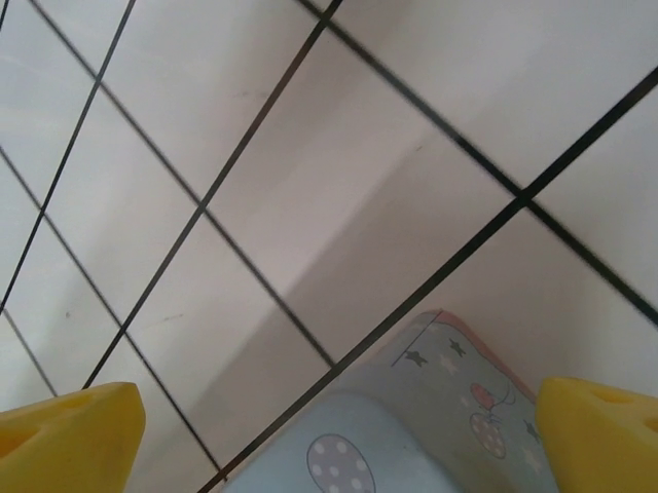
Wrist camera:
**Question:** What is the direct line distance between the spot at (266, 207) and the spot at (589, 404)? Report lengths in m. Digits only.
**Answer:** 0.138

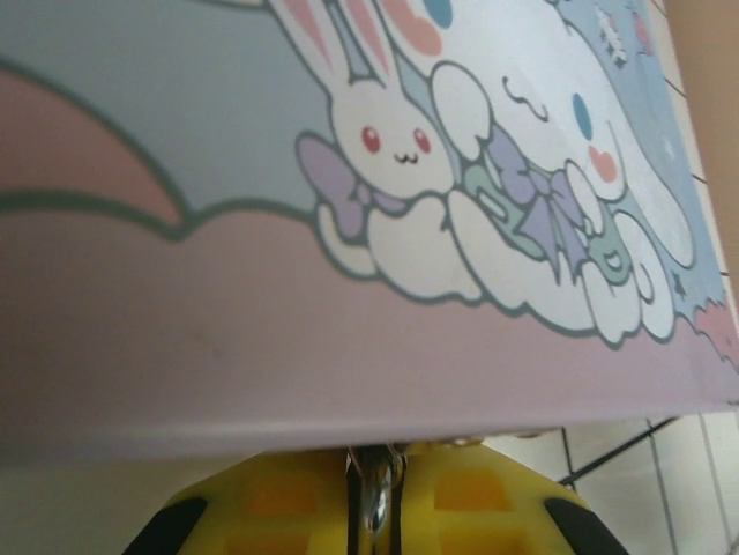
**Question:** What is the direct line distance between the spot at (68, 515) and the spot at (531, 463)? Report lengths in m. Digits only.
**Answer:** 0.158

